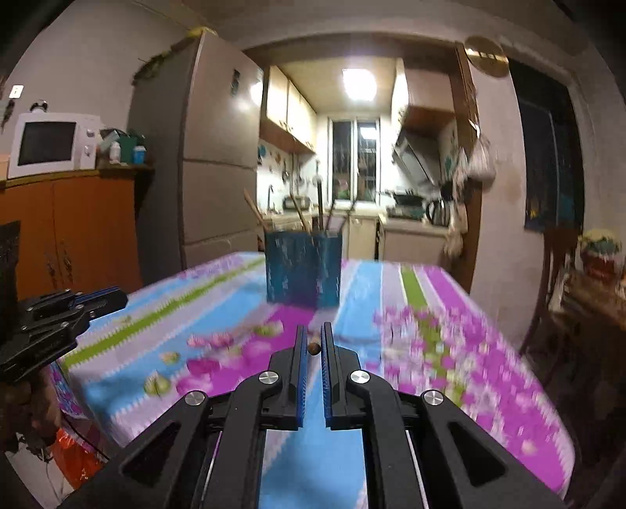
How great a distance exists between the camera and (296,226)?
88.01 inches

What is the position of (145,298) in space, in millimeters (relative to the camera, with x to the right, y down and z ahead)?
(-378, 71, 451)

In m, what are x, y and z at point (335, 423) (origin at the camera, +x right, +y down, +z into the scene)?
(0.008, 0.052, 0.068)

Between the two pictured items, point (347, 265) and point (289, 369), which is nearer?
point (289, 369)

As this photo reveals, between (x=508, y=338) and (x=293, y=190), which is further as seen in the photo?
(x=293, y=190)

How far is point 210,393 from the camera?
8.49 inches

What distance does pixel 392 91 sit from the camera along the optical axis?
2164 mm

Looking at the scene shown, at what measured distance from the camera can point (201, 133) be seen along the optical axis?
831 millimetres

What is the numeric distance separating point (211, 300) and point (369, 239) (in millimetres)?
2720

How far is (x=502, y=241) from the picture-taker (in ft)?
3.65

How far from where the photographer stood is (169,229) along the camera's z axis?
34.99 inches

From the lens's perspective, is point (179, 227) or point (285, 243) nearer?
point (285, 243)

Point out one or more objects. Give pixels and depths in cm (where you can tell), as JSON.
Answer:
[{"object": "orange wooden cabinet", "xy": [74, 231]}, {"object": "white microwave", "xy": [51, 143]}, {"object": "barred window", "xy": [354, 165]}, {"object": "lit ceiling lamp", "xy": [359, 84], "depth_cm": 211.3}, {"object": "tall beige fridge", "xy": [219, 157], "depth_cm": 97.3}]

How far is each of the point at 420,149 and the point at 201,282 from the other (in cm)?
212.4

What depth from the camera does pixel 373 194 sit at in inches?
134.17

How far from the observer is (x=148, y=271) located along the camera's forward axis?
100.8 centimetres

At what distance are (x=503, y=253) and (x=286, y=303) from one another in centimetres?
139.6

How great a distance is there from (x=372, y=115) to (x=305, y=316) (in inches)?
141.56
